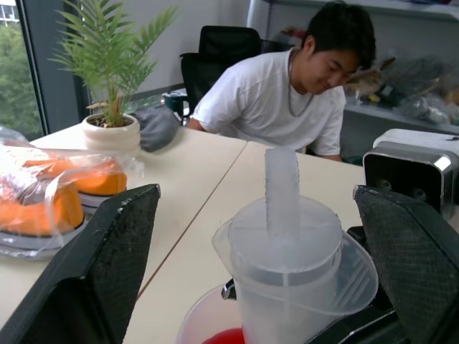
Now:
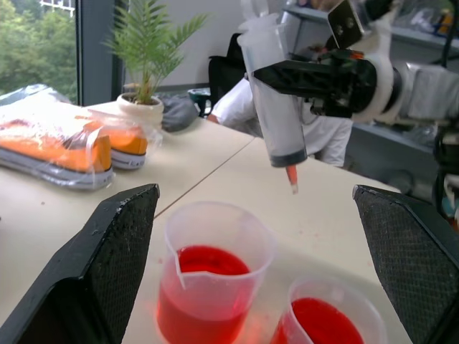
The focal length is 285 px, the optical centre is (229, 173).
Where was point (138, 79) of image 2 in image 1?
[104, 97]
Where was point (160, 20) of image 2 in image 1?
[118, 22]
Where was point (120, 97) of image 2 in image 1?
[85, 120]
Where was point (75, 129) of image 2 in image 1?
[27, 181]
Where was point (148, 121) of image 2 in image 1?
[124, 149]
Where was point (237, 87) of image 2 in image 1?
[216, 85]
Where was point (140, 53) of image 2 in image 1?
[100, 66]
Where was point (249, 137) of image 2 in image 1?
[241, 142]
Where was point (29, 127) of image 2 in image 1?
out of view
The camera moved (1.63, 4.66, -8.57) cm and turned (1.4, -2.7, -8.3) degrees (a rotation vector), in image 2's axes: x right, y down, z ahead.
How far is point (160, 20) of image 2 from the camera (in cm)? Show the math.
Same point in image 1: (118, 22)
Lens distortion: small
Without the rotation = (118, 22) rotated by (-1.4, 2.7, 8.3) degrees = (156, 20)
Parallax in x = 156 - 160 = -4 px, too small to triangulate
Depth ≈ 48.8 cm
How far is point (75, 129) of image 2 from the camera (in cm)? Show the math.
Same point in image 1: (27, 181)
Lens distortion: small
Without the rotation = (27, 181) rotated by (-1.4, 2.7, 8.3) degrees = (47, 160)
Parallax in y = 160 - 129 = 31 px
Pixels from centre = 160 - 173 = -13 px
Depth = (focal length * move down - pixels from centre * move ahead) / parallax = (285 * 4.66 - (-13) * (-8.57)) / 31 = (1328.1 - 111.41) / 31 = 1216.69 / 31 = 39.2 cm
